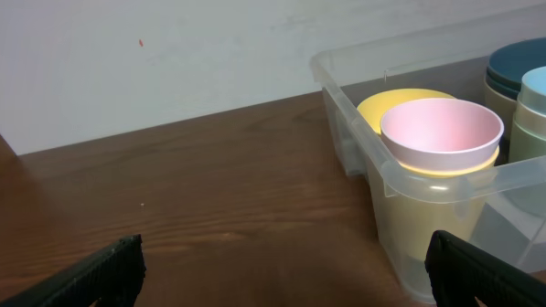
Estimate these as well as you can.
How far is the container seen at (359, 70) in front of your fingers, counting only the gripper's forward direction? Measure in inches. Round it. Number only. 12
how far is the container seen at (359, 70) off the gripper centerline, left or right? Measure in inches. Round it. right: 4
Which is nearer to the fingers' tips: the yellow cup seen at (380, 102) or the blue bowl seen at (528, 55)? yellow cup
